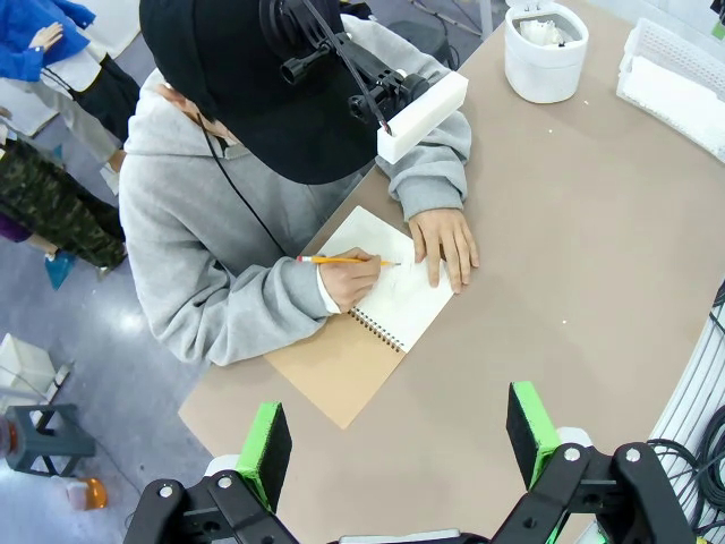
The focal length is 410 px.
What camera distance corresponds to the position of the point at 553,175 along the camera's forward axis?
0.591 meters

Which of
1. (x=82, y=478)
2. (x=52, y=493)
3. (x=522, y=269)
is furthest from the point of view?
(x=52, y=493)

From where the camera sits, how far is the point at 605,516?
0.288 feet

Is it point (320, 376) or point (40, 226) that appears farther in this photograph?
point (40, 226)

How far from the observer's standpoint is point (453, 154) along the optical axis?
1.916ft

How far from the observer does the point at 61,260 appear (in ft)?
6.287

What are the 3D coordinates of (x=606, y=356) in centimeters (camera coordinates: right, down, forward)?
(34.3, 11.0, 49.5)

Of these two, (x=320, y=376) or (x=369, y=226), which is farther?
(x=369, y=226)

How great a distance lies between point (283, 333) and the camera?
21.94 inches

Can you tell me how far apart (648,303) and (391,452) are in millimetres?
433

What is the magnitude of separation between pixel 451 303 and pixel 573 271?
0.189 m

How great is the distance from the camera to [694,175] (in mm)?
528

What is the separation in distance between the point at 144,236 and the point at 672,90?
38.69 inches

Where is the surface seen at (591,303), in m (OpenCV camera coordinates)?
(0.329, 0.036, 0.522)

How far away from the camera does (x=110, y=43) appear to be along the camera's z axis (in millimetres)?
2617

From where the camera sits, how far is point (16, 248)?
220.4cm

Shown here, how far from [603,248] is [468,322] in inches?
9.37

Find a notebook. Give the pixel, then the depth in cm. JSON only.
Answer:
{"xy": [375, 312], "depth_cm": 59.3}
